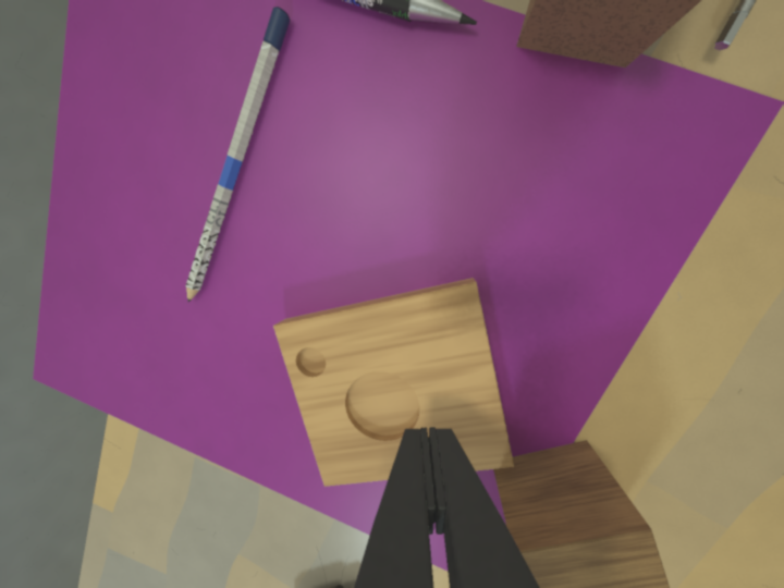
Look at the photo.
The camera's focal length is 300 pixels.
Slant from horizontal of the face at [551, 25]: 90 degrees
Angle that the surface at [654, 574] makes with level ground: 0 degrees
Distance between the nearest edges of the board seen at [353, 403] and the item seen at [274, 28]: 5 cm
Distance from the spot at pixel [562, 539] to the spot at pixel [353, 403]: 10 cm
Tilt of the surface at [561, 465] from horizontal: 90 degrees
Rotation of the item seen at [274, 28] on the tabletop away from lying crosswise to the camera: 64 degrees
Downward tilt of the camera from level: 76 degrees
